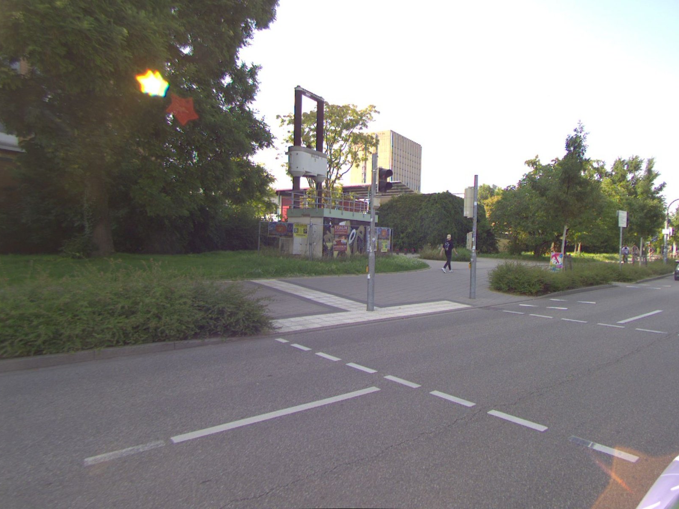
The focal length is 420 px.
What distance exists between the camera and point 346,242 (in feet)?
71.4

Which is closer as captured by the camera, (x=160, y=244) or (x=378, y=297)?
(x=378, y=297)

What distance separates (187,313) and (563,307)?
904 cm

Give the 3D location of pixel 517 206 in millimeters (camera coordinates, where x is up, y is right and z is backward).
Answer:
(3751, 14476, -33709)

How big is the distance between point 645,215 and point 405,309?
826 inches

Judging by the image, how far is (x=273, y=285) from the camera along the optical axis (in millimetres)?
12693

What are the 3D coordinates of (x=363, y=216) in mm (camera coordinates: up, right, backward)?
(1972, 1348, -22921)

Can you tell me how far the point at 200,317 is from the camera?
700cm

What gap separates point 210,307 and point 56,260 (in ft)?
38.3

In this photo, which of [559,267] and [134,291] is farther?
[559,267]

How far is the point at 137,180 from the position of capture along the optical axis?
12.4 meters

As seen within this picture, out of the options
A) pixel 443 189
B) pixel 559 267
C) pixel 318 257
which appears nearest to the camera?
pixel 559 267

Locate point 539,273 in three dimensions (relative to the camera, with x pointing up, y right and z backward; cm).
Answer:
(-56, 613, -1275)

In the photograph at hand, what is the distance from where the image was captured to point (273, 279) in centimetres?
1392

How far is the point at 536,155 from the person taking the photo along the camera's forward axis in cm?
5079

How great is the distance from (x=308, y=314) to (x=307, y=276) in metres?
6.46

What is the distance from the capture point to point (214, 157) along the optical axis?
47.2 ft

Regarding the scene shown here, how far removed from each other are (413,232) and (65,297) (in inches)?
1486

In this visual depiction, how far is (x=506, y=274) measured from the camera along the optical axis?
14171 mm

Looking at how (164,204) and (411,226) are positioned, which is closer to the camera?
(164,204)

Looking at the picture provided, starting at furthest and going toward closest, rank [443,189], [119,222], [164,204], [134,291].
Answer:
[443,189], [119,222], [164,204], [134,291]

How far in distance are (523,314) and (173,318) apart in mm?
7354

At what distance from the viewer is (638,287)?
15.9 meters
